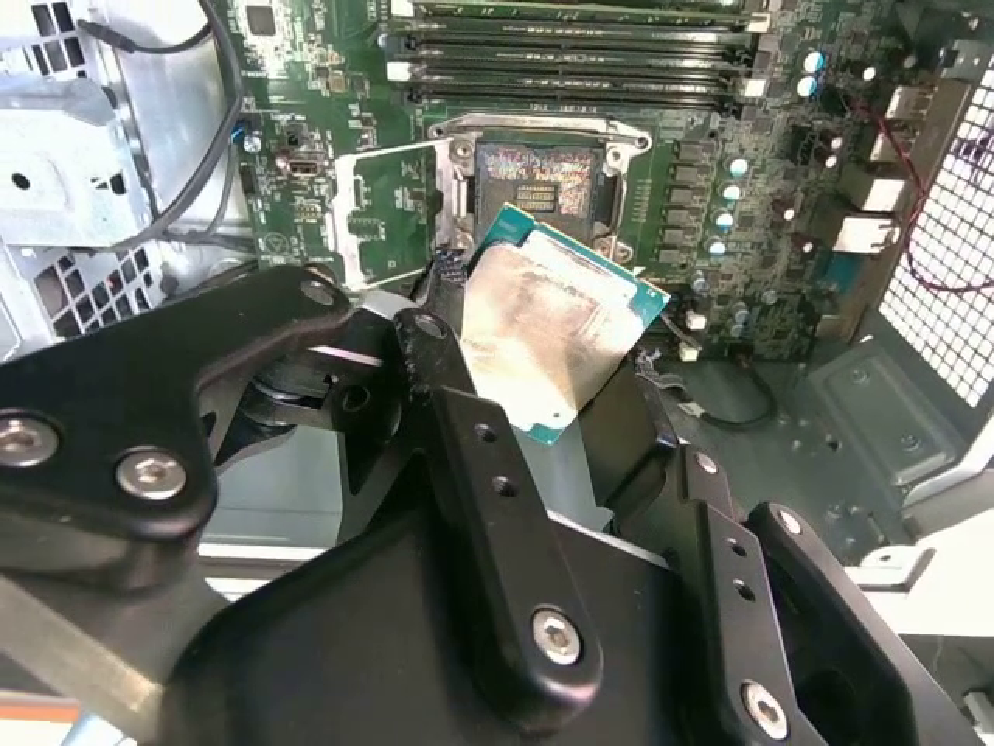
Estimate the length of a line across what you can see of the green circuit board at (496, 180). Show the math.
Physical span ≈ 28.3 cm
Endpoints: (243, 180), (836, 180)
Span in the image = 836 − 243 = 593 px
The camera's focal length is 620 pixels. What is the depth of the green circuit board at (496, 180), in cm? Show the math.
Distance = focal length × physical span ÷ span in the image = 620 × 28.3 ÷ 593 = 29.6 cm
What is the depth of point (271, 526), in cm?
23.9
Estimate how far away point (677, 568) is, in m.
0.09
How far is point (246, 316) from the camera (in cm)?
8.9
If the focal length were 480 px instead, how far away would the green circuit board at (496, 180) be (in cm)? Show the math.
Distance = focal length × physical span ÷ span in the image = 480 × 28.3 ÷ 593 = 22.9 cm
